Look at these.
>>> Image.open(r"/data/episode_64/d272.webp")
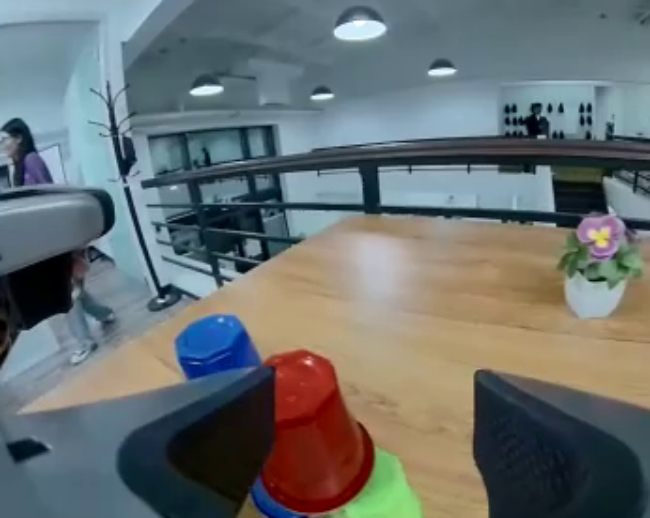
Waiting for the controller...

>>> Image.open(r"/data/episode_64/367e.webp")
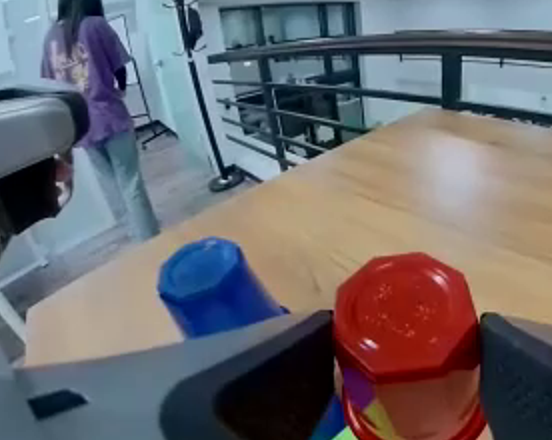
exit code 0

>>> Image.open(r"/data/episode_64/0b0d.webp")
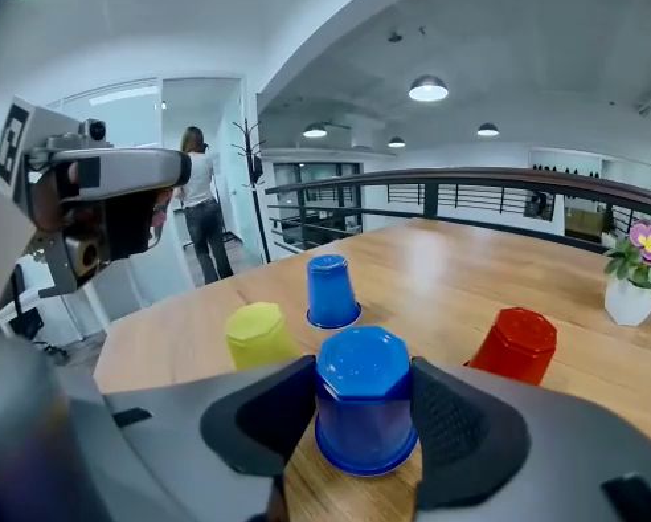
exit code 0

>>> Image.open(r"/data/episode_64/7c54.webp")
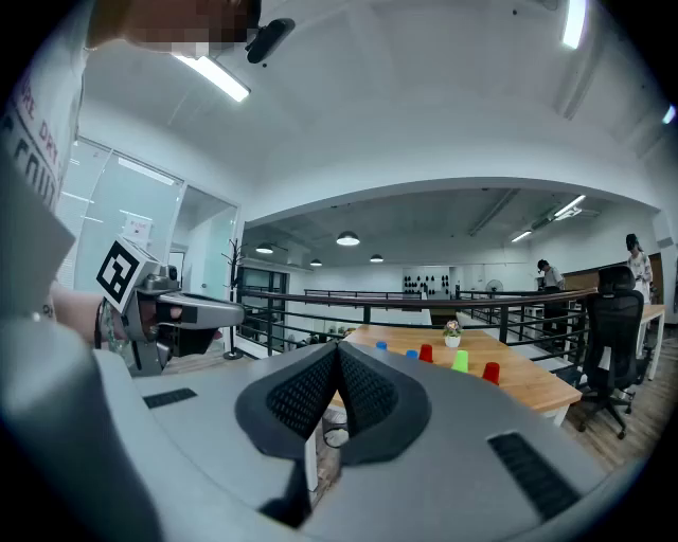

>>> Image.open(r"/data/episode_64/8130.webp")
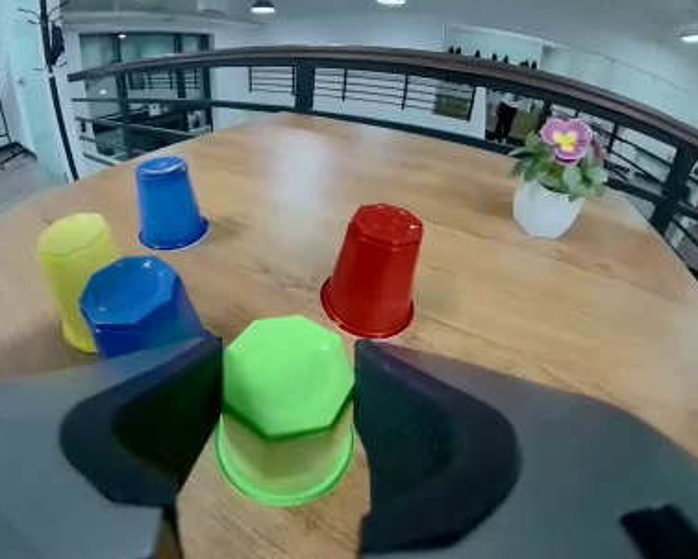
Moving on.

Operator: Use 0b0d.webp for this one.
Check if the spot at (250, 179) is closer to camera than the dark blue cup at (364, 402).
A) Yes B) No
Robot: B
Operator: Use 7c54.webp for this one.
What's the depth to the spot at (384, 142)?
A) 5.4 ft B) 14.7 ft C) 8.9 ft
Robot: A
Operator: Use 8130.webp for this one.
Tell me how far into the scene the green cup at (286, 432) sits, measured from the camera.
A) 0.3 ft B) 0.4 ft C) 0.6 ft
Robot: A
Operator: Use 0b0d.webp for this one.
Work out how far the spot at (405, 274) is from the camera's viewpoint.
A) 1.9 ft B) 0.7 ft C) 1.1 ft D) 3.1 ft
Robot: C
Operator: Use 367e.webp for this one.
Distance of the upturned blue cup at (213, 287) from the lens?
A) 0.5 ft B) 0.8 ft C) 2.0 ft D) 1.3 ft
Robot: A
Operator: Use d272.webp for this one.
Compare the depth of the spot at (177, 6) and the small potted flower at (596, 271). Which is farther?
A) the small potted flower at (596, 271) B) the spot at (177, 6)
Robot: B
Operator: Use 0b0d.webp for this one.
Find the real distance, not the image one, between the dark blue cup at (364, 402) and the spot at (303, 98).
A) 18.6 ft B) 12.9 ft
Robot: A
